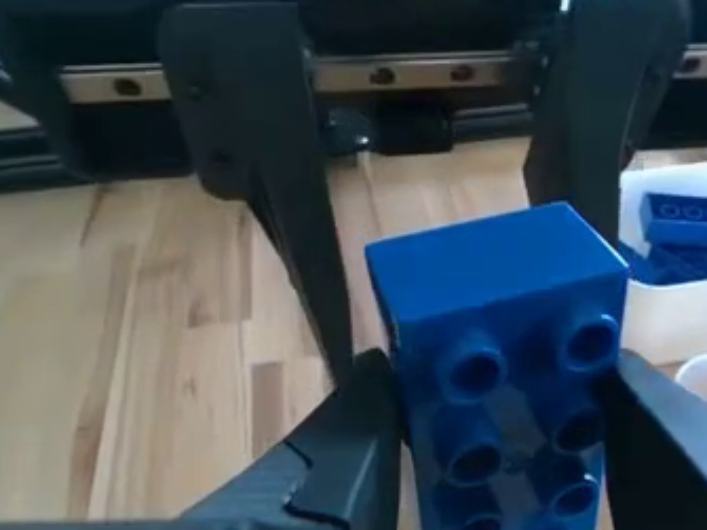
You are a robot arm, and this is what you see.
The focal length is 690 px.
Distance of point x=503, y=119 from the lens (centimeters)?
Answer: 61.6 centimeters
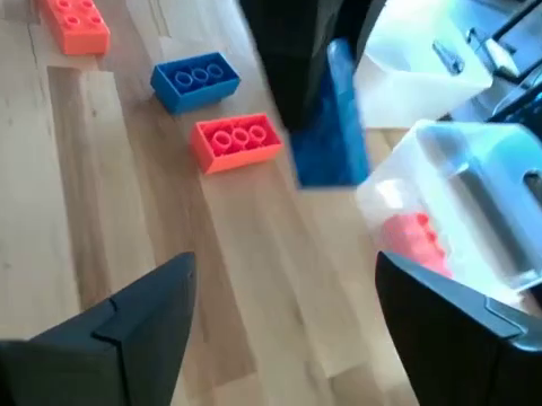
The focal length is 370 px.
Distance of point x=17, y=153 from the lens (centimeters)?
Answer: 20.7 centimeters
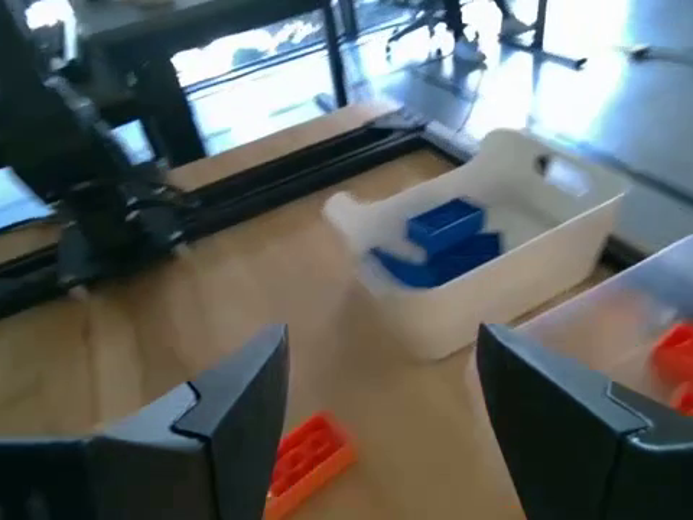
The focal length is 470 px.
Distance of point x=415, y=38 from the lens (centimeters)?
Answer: 352.7 centimeters
